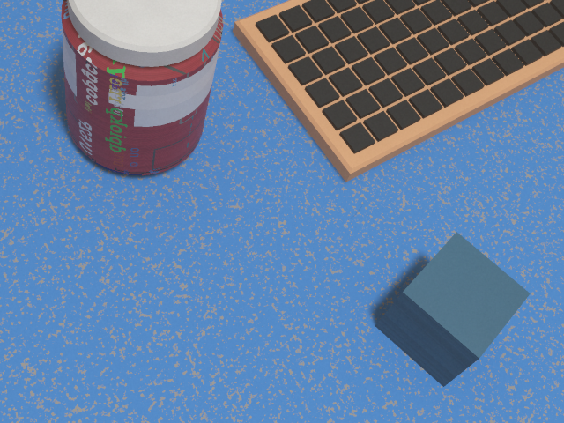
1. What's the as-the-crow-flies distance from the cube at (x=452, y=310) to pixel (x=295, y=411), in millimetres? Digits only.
99
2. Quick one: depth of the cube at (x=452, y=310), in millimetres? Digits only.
437
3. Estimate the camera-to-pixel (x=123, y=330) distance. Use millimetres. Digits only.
451
